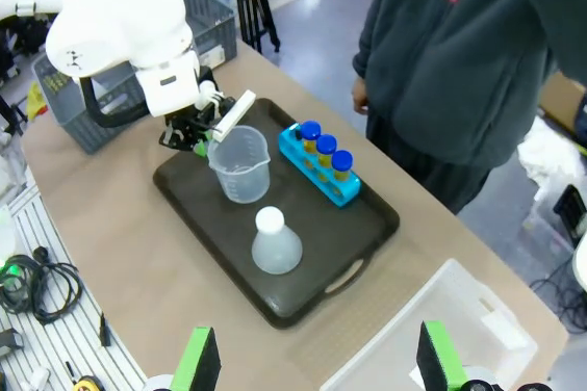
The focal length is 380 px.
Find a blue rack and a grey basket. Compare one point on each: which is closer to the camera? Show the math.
Blue rack: at (340, 192), depth ≈ 63.5 cm
Grey basket: at (209, 16), depth ≈ 81.4 cm
Depths: 63.5 < 81.4
Answer: blue rack
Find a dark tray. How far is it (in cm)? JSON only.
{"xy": [338, 236], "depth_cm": 65.1}
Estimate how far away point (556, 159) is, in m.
1.745
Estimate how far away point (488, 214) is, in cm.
169.4
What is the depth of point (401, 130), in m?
0.699
